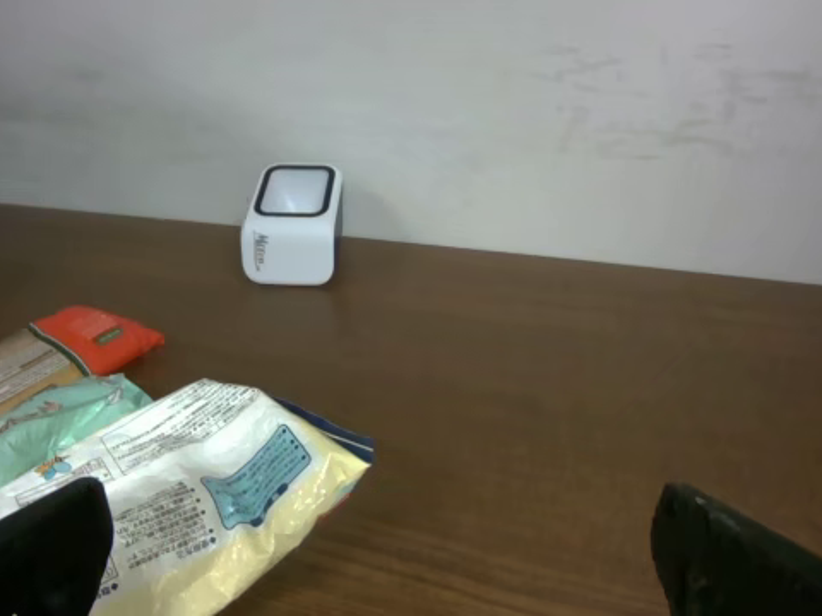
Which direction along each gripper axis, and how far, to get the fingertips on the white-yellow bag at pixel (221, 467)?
The TCP reaches the white-yellow bag at pixel (221, 467) after a tool-frame translation of 8.5 cm to the left, 13.0 cm down and 16.0 cm forward.

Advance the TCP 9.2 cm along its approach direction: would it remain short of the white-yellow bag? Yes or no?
yes

